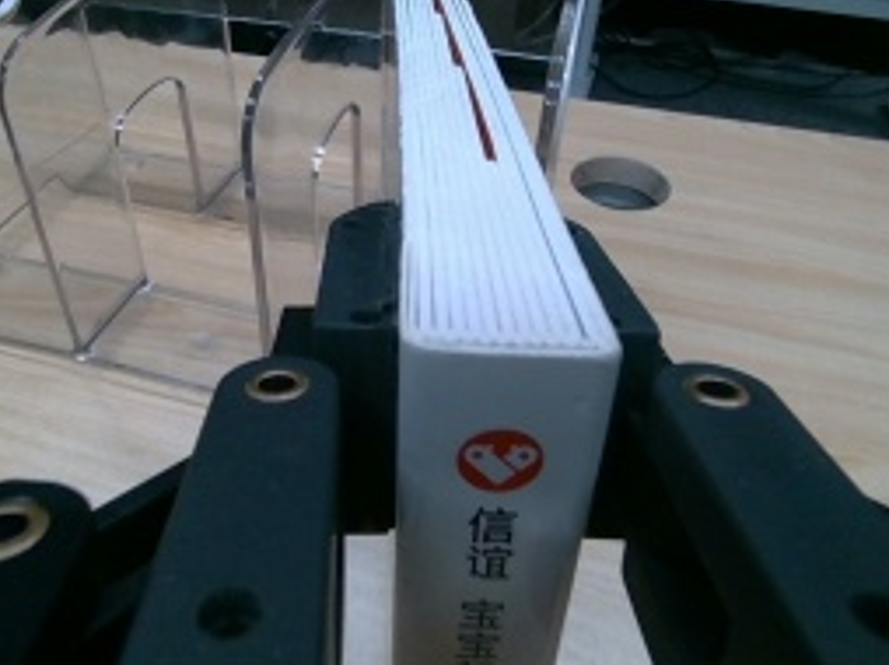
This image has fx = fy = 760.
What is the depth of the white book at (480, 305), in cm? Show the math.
Real size ≈ 1.9 cm
Endpoints: (402, 306), (601, 305)
Size in the image = √((601 - 402)² + (306 - 305)²) = 199 px
Distance = focal length · real size / size in the image = 760 · 1.9 / 199 = 7.3 cm
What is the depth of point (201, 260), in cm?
34.2
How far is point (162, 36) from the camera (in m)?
0.302
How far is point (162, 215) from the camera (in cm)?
37.0
